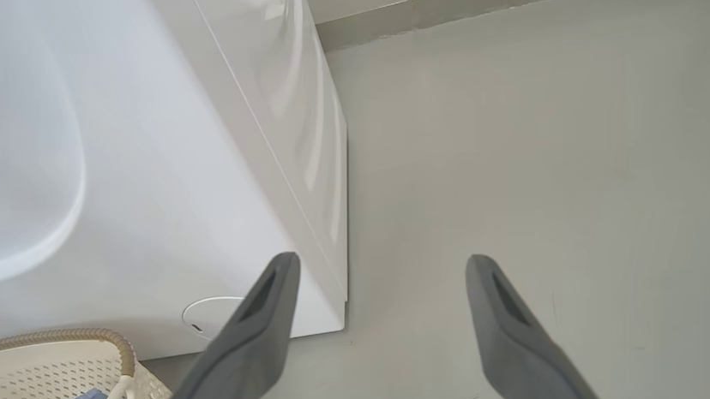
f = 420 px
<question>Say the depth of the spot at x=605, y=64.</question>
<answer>66.8 cm</answer>
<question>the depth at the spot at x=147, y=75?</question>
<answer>24.2 cm</answer>
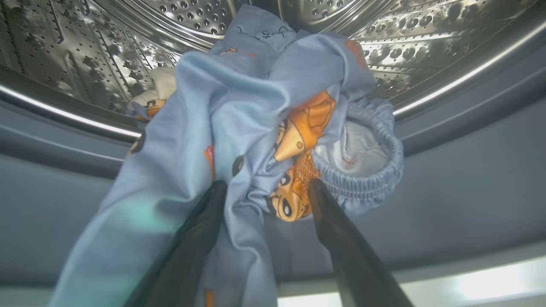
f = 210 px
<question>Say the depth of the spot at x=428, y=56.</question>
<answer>23.3 cm</answer>
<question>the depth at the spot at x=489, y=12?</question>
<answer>18.4 cm</answer>
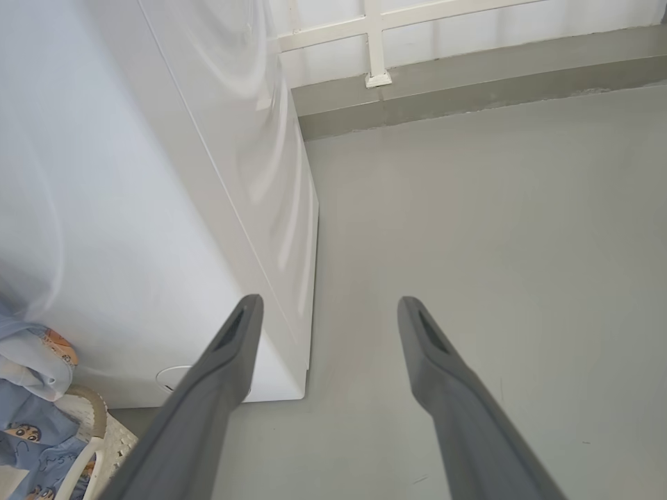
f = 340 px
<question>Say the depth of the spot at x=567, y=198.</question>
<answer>57.5 cm</answer>
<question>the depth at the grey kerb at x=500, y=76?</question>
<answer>78.9 cm</answer>
